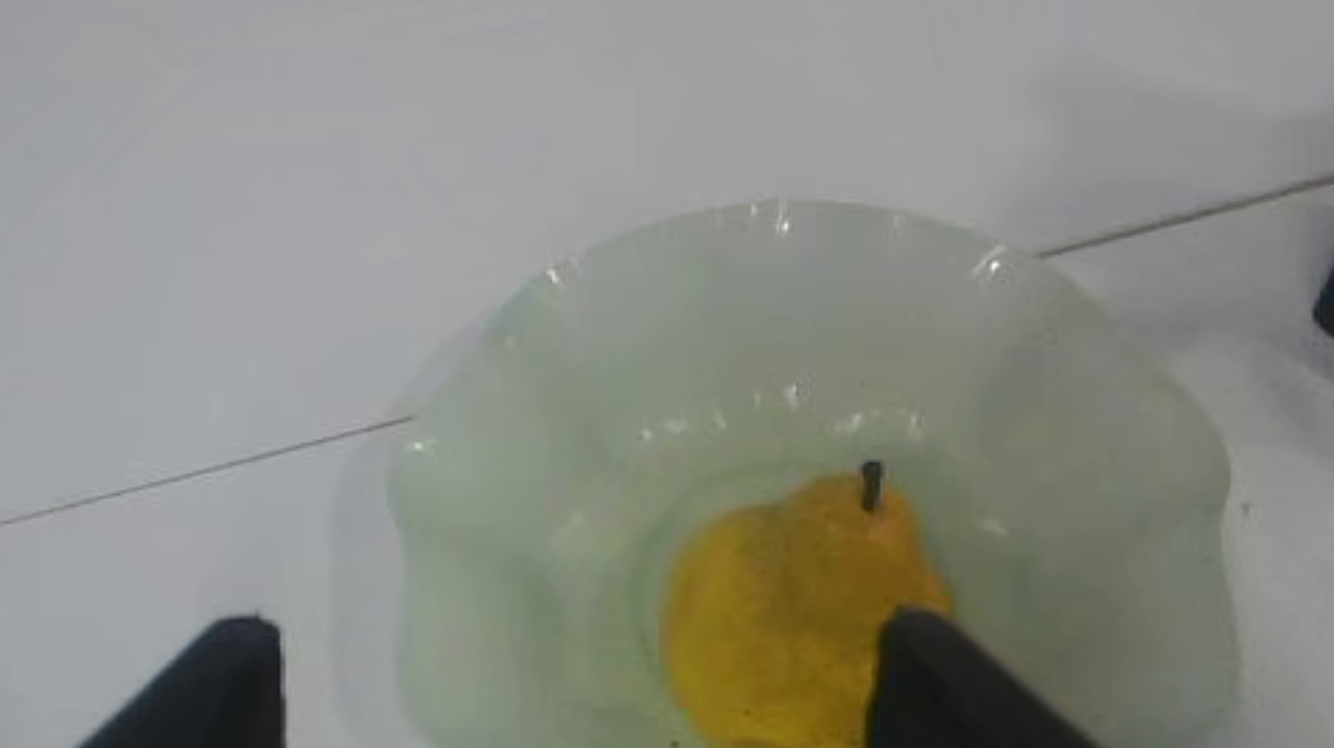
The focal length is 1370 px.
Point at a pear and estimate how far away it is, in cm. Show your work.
Position in the image: (794, 620)
Edge pixels: (674, 690), (939, 576)
Size in the image = √((939 - 674)² + (690 - 576)²) = 288 px
True size ≈ 7.2 cm
Distance from the camera = focal length · true size / size in the image = 1370 · 7.2 / 288 = 34.2 cm
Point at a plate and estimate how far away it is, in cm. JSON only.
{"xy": [1052, 368], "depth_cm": 39.0}
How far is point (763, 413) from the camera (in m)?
0.434
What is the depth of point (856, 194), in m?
0.497
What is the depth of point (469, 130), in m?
0.549
